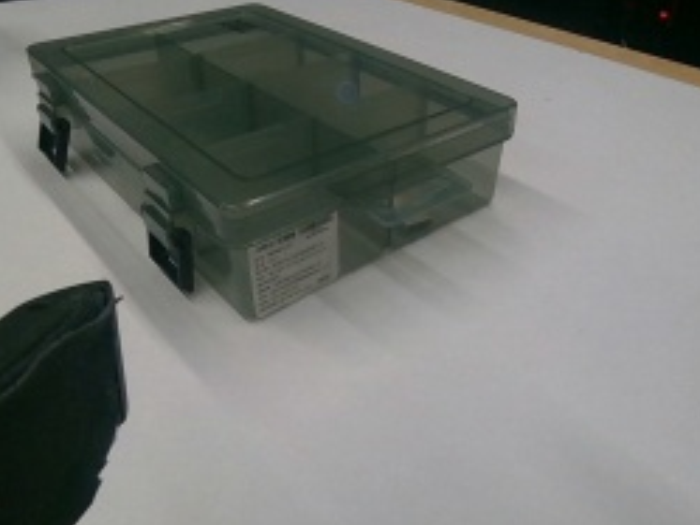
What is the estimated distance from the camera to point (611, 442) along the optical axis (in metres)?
0.167

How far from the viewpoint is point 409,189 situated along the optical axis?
0.217m

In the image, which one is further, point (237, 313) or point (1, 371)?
point (237, 313)

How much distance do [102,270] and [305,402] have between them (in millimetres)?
101

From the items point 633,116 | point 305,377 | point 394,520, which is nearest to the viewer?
point 394,520

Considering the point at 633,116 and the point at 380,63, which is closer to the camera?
the point at 380,63

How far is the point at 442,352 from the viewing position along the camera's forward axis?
7.71 inches

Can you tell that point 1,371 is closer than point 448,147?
Yes

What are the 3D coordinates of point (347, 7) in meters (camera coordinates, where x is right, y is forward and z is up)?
(-0.002, 0.529, 0.222)

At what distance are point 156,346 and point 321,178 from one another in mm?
76

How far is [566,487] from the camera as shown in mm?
156

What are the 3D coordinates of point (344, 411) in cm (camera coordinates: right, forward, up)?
(-0.2, 17.7, -4.3)

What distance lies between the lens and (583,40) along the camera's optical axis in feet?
1.726

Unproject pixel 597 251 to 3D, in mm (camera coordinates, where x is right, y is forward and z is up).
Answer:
(98, 240, 4)

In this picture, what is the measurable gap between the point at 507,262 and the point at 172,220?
0.407 ft

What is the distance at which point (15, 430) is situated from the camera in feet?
0.207

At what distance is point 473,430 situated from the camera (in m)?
0.171

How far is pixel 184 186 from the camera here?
0.639ft

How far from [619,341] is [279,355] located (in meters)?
0.112

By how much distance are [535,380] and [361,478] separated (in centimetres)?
6.4

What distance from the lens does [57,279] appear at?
225 millimetres

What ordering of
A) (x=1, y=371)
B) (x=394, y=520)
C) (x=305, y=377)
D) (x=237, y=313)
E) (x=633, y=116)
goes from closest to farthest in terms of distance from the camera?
(x=1, y=371) < (x=394, y=520) < (x=305, y=377) < (x=237, y=313) < (x=633, y=116)
